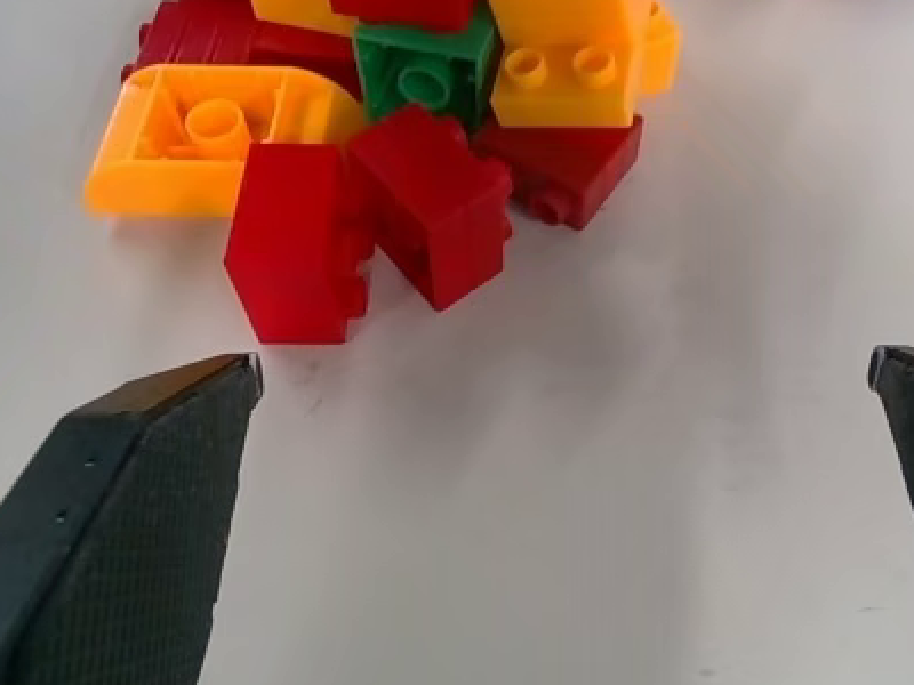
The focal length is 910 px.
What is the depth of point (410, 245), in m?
0.177
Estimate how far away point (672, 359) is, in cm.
18.7
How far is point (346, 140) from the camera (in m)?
0.193
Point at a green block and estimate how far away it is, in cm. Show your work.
Location: (421, 69)
Edge pixels: (362, 84), (497, 60)
Size in the image = √((497 - 362)² + (84 - 60)²) = 137 px
Physical size ≈ 2.8 cm
Distance = focal length × physical size / size in the image = 910 × 2.8 / 137 = 18.6 cm
